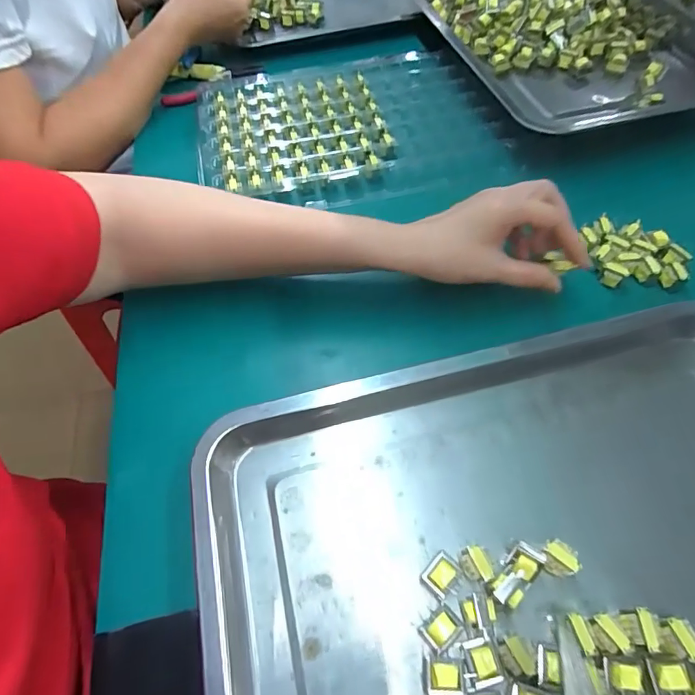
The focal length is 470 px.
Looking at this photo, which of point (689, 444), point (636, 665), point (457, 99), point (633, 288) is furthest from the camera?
point (457, 99)

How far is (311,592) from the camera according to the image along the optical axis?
0.873 ft

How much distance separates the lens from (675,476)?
0.978 ft

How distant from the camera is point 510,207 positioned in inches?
12.62

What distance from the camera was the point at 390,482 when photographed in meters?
0.30

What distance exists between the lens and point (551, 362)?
1.059 ft

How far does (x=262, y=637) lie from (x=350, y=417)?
0.441 ft

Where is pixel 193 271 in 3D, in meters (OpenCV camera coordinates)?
(-0.111, -0.055, 0.334)

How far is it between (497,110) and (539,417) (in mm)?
316

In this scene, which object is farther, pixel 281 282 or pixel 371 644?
pixel 281 282

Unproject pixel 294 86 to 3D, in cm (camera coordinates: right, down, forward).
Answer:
(-5.8, -28.7, 50.7)

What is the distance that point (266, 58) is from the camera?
56.5cm

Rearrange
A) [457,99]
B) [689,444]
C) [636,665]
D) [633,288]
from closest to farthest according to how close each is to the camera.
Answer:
[636,665] → [689,444] → [633,288] → [457,99]

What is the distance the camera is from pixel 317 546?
28.0cm

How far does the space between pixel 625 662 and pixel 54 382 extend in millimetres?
653

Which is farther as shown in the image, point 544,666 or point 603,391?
point 603,391

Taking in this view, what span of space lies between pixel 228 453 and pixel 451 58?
1.593ft

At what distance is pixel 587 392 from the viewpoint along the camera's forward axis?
31.9 cm

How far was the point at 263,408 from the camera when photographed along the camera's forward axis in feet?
1.00

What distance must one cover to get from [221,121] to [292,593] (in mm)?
439

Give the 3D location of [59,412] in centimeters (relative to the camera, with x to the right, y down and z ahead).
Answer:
(-38.0, 8.5, 62.0)

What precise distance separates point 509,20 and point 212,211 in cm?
42.1

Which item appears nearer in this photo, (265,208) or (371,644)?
(371,644)
